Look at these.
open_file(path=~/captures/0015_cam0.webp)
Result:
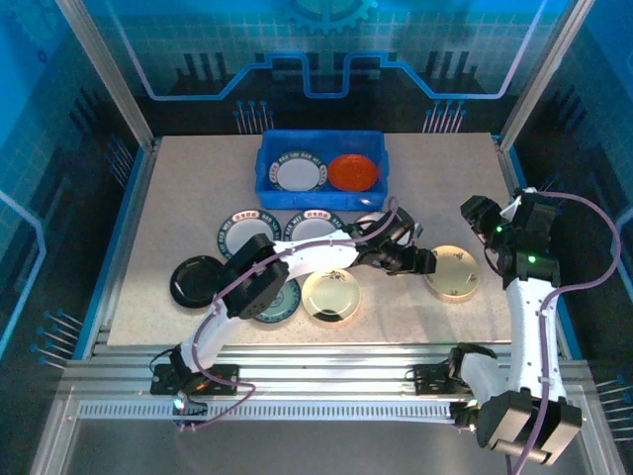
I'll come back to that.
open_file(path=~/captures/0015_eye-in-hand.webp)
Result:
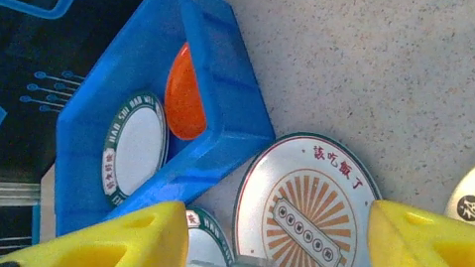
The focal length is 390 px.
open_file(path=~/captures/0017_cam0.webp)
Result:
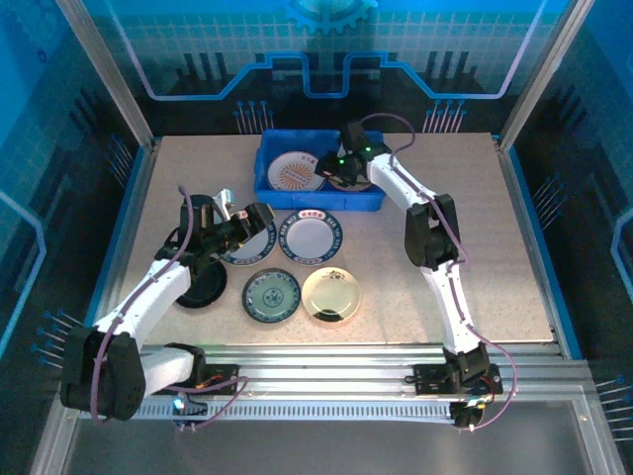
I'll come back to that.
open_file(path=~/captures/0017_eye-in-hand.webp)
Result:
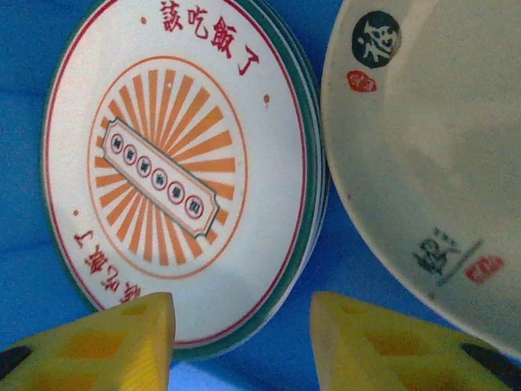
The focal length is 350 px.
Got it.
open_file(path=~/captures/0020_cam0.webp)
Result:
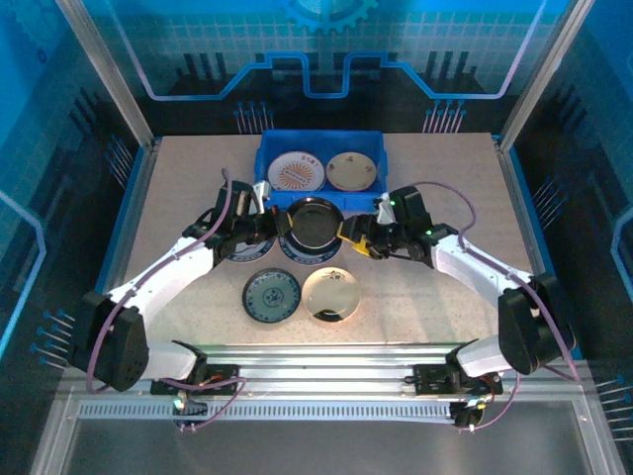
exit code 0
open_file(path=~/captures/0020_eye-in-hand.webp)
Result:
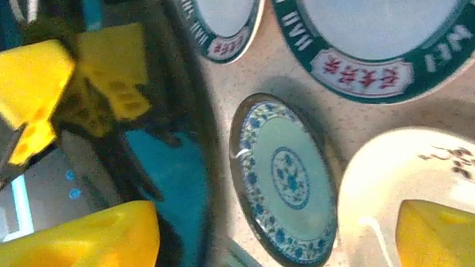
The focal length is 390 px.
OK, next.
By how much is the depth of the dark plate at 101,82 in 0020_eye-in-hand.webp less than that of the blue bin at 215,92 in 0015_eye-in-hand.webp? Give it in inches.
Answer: 8.4 inches
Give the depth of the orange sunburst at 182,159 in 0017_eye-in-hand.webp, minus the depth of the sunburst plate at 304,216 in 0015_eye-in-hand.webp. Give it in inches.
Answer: -7.7 inches
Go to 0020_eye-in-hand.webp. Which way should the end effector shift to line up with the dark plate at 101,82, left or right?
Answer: left
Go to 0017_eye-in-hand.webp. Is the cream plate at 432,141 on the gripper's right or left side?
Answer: right
